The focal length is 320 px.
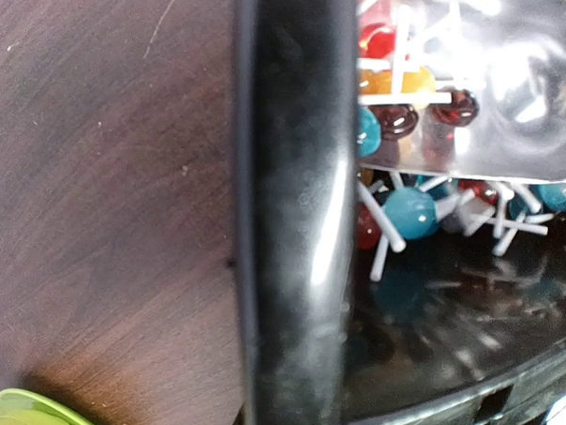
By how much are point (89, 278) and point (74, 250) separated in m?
0.017

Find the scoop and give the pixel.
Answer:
(484, 109)

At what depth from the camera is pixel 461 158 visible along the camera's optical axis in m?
0.098

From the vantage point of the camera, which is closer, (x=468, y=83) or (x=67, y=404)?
(x=468, y=83)

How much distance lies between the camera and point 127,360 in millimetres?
153

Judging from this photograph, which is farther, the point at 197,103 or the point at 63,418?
the point at 63,418

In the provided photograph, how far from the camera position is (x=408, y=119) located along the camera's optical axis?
0.272 feet

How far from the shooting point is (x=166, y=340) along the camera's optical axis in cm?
14.9

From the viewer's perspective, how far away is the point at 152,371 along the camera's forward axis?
0.504 ft

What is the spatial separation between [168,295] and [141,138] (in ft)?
0.249

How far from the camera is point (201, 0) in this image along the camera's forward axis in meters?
0.118

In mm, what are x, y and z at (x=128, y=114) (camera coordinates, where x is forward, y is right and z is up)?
(128, -70, 45)

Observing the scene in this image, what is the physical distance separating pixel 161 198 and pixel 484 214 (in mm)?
135

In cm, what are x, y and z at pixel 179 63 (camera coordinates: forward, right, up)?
(12.4, -4.6, 6.6)

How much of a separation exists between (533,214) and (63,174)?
219 mm

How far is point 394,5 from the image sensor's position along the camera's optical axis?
3.69 inches

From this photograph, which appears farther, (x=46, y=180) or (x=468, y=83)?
(x=46, y=180)

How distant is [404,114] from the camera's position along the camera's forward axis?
83mm
